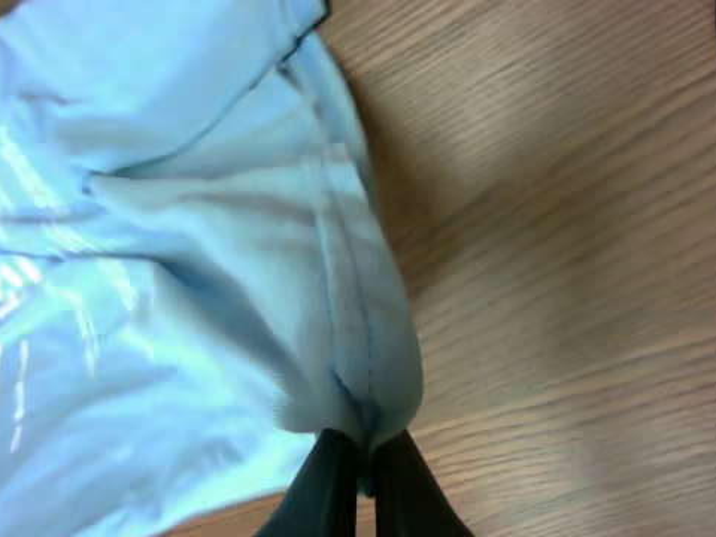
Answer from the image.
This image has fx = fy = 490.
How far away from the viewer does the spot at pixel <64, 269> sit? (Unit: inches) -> 12.2
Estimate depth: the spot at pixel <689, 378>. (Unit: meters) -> 0.263
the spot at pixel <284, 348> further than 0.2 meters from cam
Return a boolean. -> True
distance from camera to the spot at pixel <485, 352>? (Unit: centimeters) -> 29.3
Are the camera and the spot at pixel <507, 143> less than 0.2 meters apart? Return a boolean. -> False
